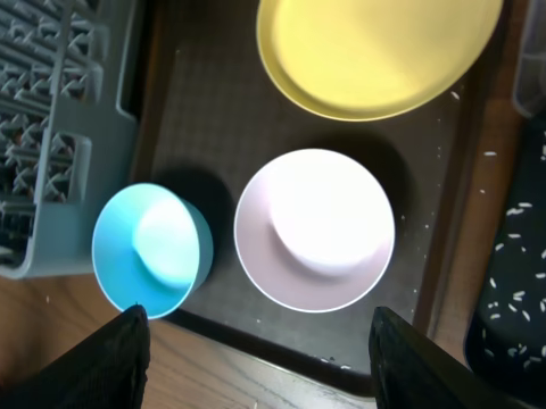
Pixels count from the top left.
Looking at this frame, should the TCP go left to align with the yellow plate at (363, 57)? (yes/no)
no
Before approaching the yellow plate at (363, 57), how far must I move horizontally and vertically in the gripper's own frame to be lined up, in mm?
Right 88 millimeters and up 55 millimeters.
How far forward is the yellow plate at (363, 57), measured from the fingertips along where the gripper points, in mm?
Approx. 257 millimeters.
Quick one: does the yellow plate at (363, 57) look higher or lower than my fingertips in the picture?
Higher.
